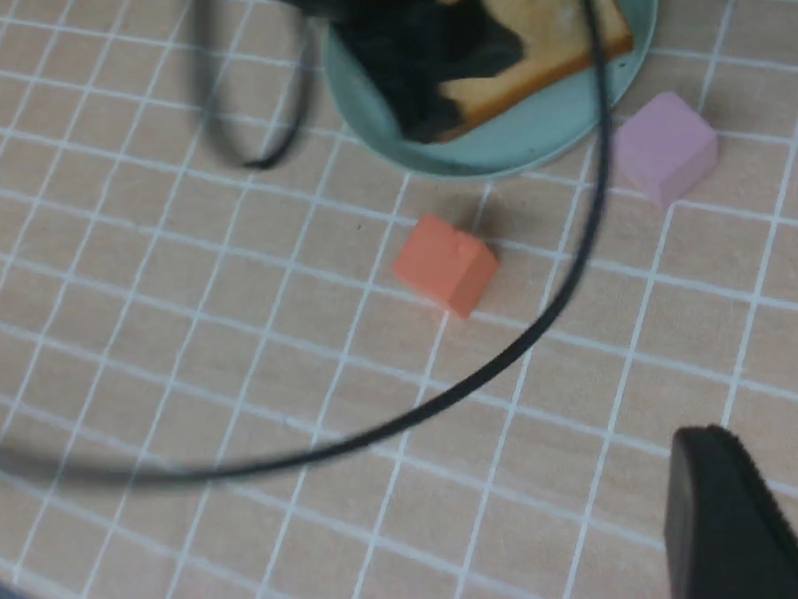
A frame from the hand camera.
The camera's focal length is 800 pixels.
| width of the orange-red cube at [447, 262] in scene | 4.6 centimeters. |
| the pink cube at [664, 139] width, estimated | 4.3 centimeters. |
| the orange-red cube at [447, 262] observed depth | 39.3 centimeters. |
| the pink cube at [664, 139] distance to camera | 37.7 centimeters. |
